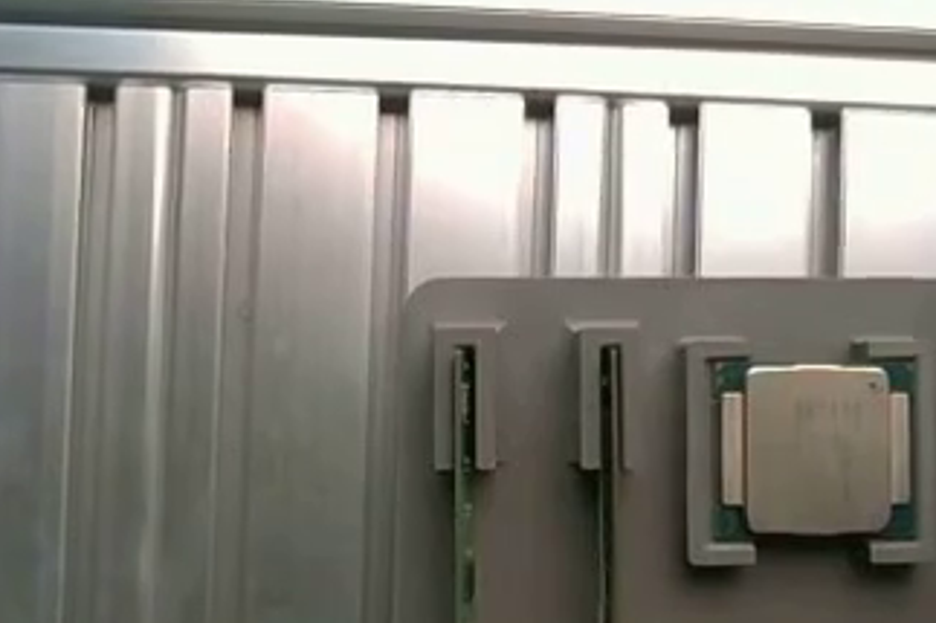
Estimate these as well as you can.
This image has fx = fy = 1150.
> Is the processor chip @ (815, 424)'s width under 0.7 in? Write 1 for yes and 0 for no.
0
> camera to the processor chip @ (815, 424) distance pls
~12 in
